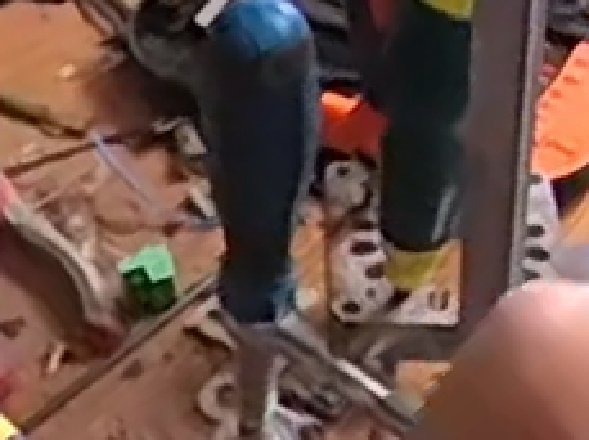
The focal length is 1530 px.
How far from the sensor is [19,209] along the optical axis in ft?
1.93

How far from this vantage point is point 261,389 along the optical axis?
1.661ft

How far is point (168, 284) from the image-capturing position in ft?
1.86

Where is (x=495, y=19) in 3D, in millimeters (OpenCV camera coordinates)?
(43, -43, 326)

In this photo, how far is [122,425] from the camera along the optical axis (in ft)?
1.76

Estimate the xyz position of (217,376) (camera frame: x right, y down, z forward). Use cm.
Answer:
(-2.6, 5.4, 54.0)

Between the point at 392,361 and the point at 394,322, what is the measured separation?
0.044 ft

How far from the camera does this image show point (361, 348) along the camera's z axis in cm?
45.6

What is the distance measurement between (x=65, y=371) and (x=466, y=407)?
0.41 m

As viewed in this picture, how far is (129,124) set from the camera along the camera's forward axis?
626 mm

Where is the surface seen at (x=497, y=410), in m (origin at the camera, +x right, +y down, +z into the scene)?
(0.020, 0.018, 0.147)

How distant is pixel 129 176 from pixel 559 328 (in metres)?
0.48

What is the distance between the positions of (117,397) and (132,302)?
0.04 m

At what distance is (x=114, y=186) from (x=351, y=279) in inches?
6.86

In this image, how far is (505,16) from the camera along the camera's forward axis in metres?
0.32

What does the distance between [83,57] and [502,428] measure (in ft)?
1.77

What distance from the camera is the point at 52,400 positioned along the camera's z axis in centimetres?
54.5

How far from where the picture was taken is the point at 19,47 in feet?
2.23
